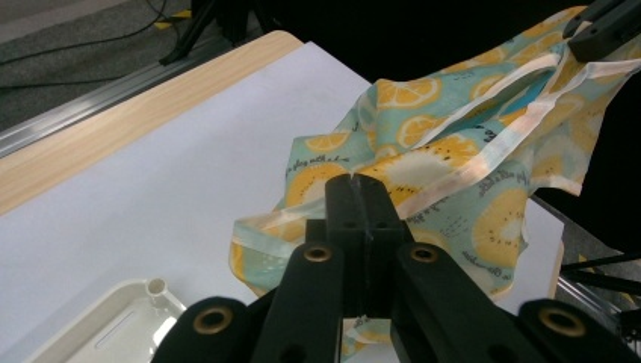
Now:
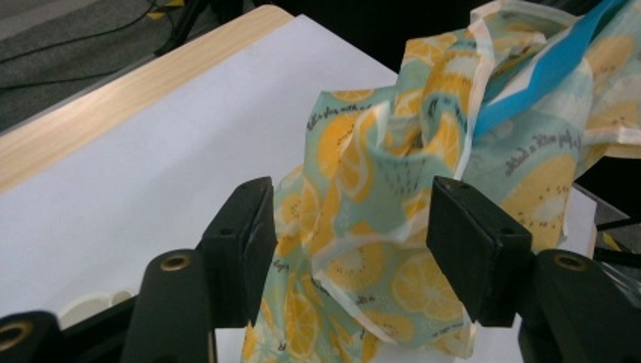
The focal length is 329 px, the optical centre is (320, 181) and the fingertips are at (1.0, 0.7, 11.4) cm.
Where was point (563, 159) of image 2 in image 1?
[519, 191]
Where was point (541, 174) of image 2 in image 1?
[505, 200]
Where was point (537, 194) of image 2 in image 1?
[503, 216]
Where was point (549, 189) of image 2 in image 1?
[511, 213]
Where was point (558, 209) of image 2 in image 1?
[518, 231]
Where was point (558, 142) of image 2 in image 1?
[516, 178]
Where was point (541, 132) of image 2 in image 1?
[504, 169]
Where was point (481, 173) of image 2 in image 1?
[461, 191]
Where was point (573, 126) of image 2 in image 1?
[527, 169]
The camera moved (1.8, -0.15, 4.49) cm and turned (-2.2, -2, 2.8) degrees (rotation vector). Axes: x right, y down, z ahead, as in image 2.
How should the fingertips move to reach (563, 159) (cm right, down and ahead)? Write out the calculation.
Match in image 1: (519, 191)
Lens distortion: small
Without the rotation = (519, 191) rotated by (2.2, 2, -2.8) degrees = (535, 168)
Shift in x = 535 - 563 = -28 px
Pixels from centre = 535 - 320 = 215 px
Depth = (focal length * move right - pixels from centre * move ahead) / shift = (329 * 1.8 - 215 * 4.49) / (-28) = (592.2 - 965.35) / (-28) = -373.15 / (-28) = 13.3 cm
Right of the camera = (x - centre x) * depth / focal length = (563 - 320) * 13.3 / 329 = 9.8 cm
Down from the camera = (y - centre y) * depth / focal length = (159 - 181) * 13.3 / 329 = -0.9 cm
From the fingertips = (right, down, depth) - fingertips = (9.8, -0.9, 13.3) - (1.0, 0.7, 11.4) = (8.8, -1.6, 1.9) cm
Would closing now pinch that exact spot? no
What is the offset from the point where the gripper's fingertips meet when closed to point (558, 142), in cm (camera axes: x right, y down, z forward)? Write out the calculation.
Match in image 1: (516, 178)
Lens distortion: small
Without the rotation = (516, 178) rotated by (2.2, 2, -2.8) degrees = (532, 155)
Shift in x = 532 - 558 = -26 px
Pixels from centre = 532 - 320 = 212 px
Depth = (focal length * move right - pixels from centre * move ahead) / shift = (329 * 1.8 - 212 * 4.49) / (-26) = (592.2 - 951.88) / (-26) = -359.68 / (-26) = 13.8 cm
Right of the camera = (x - centre x) * depth / focal length = (558 - 320) * 13.8 / 329 = 10.0 cm
Down from the camera = (y - centre y) * depth / focal length = (142 - 181) * 13.8 / 329 = -1.6 cm
From the fingertips = (right, down, depth) - fingertips = (10.0, -1.6, 13.8) - (1.0, 0.7, 11.4) = (9.0, -2.3, 2.4) cm
Would closing now pinch that exact spot? no
